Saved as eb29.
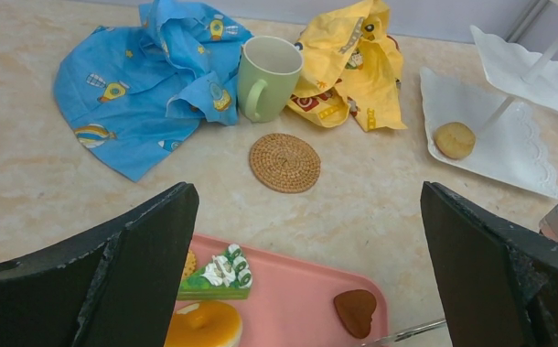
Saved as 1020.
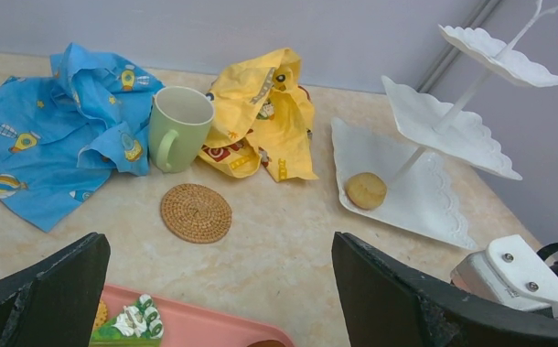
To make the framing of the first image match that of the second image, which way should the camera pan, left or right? Right
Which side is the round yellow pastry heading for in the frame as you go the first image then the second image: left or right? Left
